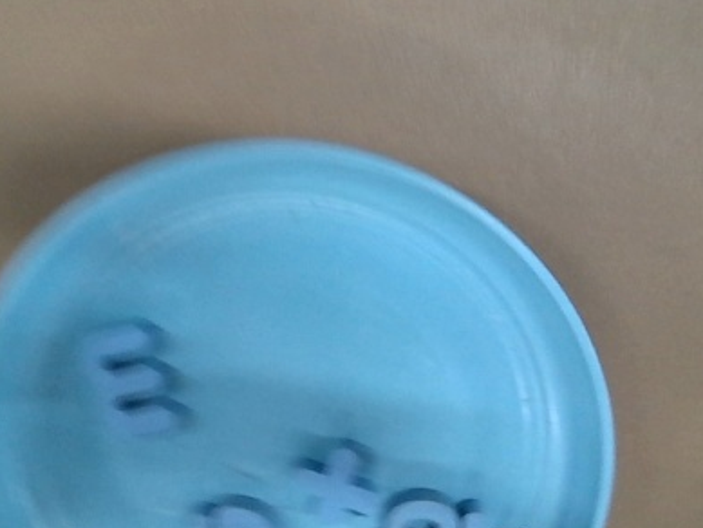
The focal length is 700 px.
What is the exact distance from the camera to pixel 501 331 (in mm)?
212

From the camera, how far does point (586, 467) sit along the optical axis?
0.680ft

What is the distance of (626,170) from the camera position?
21.1 cm

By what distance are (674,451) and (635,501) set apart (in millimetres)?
22

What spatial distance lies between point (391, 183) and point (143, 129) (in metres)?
0.08

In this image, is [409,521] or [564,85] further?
[409,521]

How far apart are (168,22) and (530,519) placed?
188mm

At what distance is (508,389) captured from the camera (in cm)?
21.7

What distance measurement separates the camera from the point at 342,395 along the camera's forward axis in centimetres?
22.3

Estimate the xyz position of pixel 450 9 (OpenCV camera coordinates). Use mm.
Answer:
(28, -72, 203)

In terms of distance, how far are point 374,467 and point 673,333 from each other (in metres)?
0.10

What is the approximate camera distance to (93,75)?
20.8cm

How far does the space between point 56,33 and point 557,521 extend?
0.21 meters

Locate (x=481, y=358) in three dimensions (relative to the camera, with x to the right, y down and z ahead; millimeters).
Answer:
(40, 30, 217)

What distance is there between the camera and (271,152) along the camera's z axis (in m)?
0.19

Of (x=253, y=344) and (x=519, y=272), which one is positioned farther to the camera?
(x=253, y=344)

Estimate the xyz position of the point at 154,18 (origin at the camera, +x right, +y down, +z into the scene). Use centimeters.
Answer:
(-5.7, -7.1, 20.4)

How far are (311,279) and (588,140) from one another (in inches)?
3.62

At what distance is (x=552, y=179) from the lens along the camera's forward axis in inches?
8.35

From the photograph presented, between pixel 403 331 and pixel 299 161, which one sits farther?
pixel 403 331

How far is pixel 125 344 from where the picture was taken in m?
0.22
